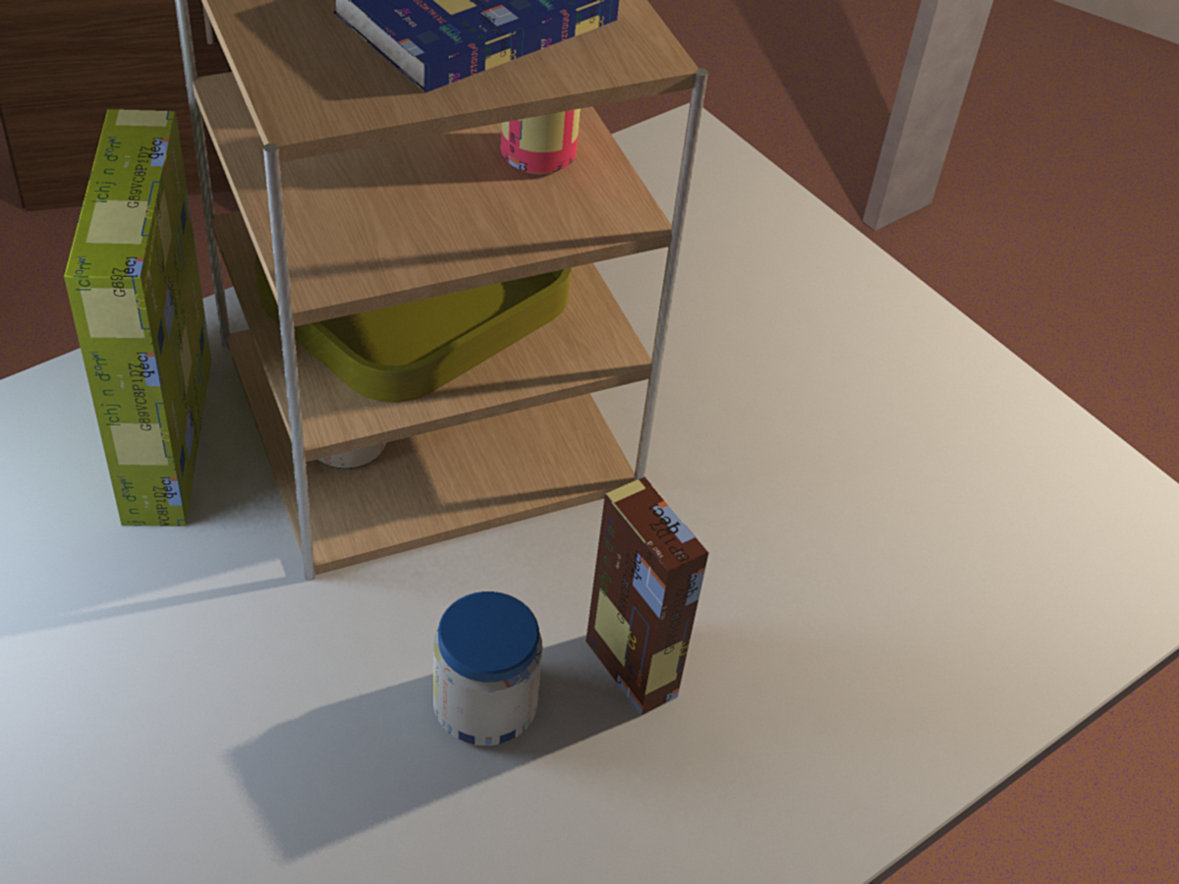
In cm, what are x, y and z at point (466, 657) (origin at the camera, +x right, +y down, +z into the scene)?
(-9.5, 16.7, 119.4)

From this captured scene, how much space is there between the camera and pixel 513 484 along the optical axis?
56.67 inches

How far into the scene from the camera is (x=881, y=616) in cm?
138.6

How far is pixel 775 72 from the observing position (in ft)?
11.61

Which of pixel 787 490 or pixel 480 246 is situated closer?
pixel 480 246

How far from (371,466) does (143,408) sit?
0.24 meters

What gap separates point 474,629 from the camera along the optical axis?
1.21 meters

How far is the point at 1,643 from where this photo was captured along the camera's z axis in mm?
1295

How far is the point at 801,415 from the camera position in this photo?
154.7 cm

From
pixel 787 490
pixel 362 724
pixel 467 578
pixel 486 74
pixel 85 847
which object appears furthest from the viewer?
pixel 787 490

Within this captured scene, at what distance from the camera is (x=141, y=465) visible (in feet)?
4.36

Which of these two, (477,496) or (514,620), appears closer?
(514,620)

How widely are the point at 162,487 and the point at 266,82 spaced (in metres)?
0.43

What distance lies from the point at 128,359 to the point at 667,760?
1.785 ft

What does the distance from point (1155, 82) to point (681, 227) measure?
9.197 feet

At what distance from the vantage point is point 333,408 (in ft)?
4.20

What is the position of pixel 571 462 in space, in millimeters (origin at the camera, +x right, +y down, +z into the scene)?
(-17, 19, 1464)
